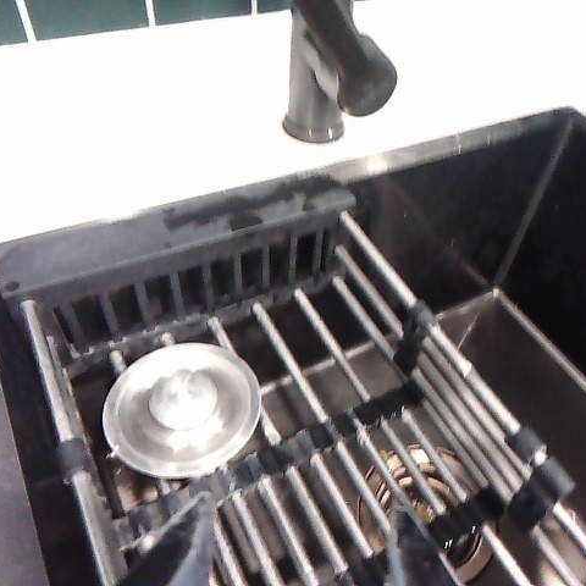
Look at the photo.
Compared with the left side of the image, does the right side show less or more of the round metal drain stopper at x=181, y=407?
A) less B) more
A
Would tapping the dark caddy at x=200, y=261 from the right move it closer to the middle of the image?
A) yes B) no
B
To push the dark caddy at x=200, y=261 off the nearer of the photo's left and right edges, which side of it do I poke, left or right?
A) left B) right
B
